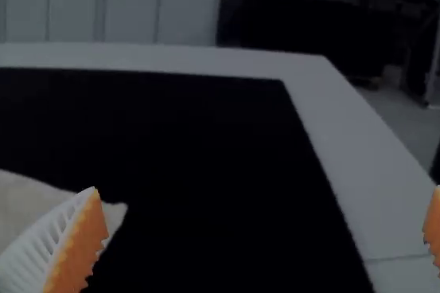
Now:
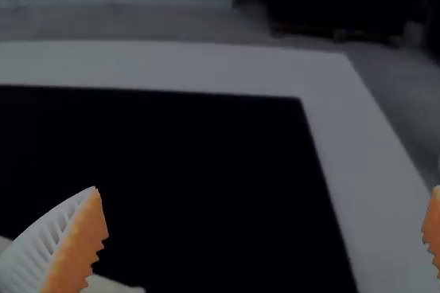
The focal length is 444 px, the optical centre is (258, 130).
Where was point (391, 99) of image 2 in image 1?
hidden
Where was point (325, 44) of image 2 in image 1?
hidden
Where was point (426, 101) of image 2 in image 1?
[405, 139]
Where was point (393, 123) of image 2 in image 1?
hidden
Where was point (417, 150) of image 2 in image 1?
hidden
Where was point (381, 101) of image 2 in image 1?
hidden
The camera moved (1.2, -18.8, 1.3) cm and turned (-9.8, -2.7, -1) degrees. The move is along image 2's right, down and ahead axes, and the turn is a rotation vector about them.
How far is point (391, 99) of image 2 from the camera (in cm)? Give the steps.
In image 1: hidden, so can't triangulate
Depth ≈ 245.9 cm
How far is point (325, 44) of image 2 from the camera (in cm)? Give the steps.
In image 1: hidden, so can't triangulate
Depth ≈ 301.5 cm
